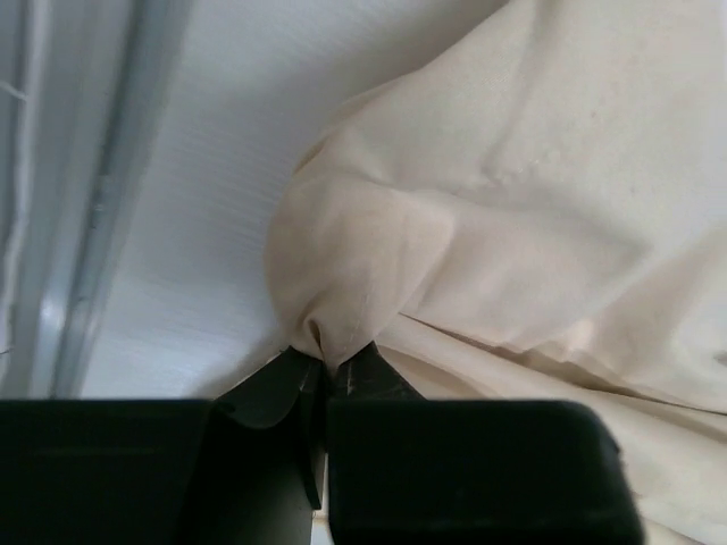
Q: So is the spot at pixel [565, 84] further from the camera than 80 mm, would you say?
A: Yes.
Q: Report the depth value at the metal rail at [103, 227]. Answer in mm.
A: 147 mm.
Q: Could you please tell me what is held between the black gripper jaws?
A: Cream-coloured fabric
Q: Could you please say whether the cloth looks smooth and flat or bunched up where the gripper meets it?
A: Bunched up
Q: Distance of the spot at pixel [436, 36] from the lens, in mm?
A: 112 mm.
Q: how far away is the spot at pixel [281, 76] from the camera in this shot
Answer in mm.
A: 117 mm.
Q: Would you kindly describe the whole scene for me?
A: A black gripper at the bottom of the view is pinching a piece of soft, cream-coloured fabric. The cloth lies in loose folds over a pale surface. Silvery metal framing runs along the left side.
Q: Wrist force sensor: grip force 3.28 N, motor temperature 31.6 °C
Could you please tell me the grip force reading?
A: 3.28 N
